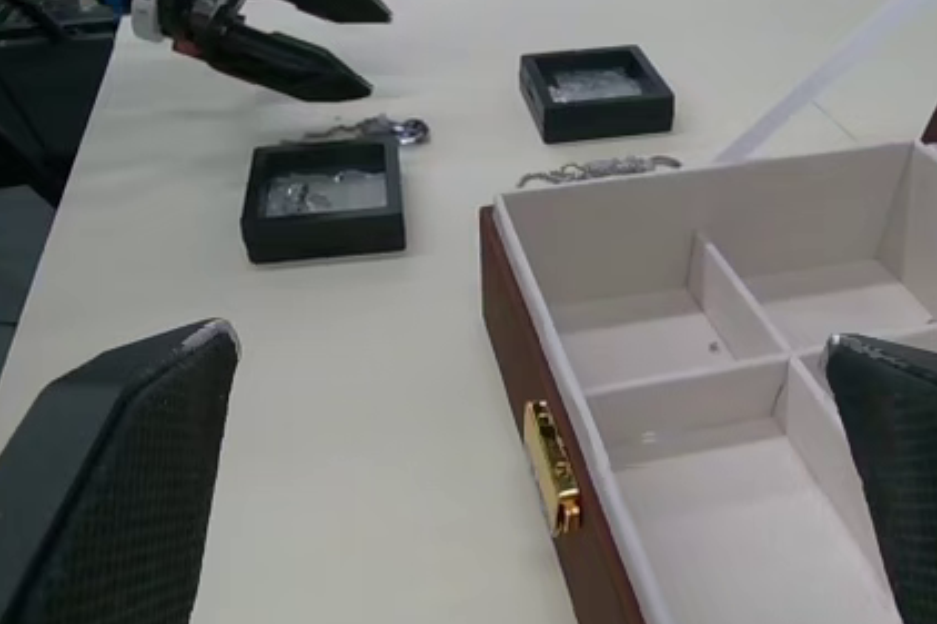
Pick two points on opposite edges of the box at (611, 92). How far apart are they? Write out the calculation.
Real size ≈ 7.3 cm
Edges: (528, 100), (667, 87)
Size in the image = √((667 - 528)² + (100 - 87)²) = 140 px
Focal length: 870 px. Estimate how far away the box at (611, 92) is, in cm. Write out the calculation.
Depth = focal length × real size / size in the image = 870 × 7.3 / 140 = 45.4 cm
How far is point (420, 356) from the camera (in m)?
0.328
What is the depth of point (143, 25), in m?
0.416
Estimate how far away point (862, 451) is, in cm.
9.5
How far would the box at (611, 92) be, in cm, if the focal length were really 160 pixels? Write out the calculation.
Depth = focal length × real size / size in the image = 160 × 7.3 / 140 = 8.3 cm
